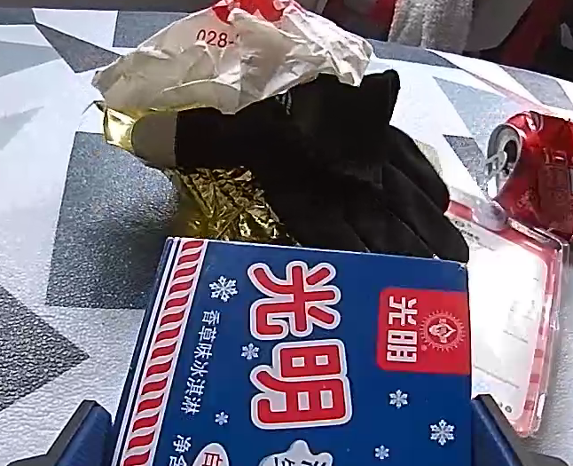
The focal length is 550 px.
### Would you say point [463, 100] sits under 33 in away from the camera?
yes

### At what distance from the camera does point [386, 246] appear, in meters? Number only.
0.246

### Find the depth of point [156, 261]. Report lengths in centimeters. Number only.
25.1

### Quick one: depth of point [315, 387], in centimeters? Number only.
11.5

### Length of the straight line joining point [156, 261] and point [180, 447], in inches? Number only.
6.0

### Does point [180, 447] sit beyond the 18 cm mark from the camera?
no

